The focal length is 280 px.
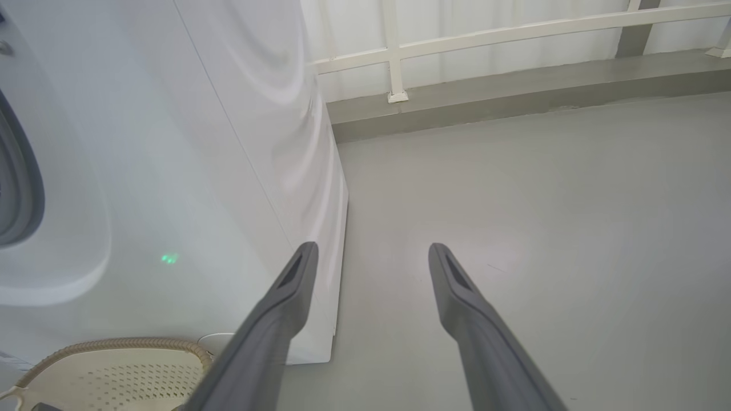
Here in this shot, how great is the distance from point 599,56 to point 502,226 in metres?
1.009

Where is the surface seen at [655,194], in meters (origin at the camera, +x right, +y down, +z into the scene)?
(0.624, -0.072, 0.564)

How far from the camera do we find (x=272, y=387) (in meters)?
0.066

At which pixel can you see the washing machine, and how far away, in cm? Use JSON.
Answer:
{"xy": [228, 142], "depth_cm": 22.0}

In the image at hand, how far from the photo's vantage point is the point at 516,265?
50.4cm

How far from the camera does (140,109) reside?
0.167 metres

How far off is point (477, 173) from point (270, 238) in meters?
0.628

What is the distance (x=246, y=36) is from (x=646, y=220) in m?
0.737

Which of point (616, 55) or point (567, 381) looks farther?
point (616, 55)

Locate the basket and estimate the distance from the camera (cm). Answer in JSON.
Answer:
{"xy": [114, 365], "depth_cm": 37.9}

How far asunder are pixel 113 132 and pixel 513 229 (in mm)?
617

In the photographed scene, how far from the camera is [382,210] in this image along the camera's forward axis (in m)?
0.693

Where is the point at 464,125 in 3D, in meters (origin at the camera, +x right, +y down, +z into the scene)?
(0.349, -0.357, 0.958)

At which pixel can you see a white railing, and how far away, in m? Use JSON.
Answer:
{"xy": [485, 35], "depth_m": 0.907}

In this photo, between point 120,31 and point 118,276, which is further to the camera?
point 118,276

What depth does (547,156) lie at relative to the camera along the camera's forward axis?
29.15 inches

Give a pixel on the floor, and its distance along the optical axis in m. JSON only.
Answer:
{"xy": [542, 200], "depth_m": 0.618}

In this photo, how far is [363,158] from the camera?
2.986 ft

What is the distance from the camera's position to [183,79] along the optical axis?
6.97 inches

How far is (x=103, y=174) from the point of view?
19.9 centimetres

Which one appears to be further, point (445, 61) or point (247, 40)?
point (445, 61)
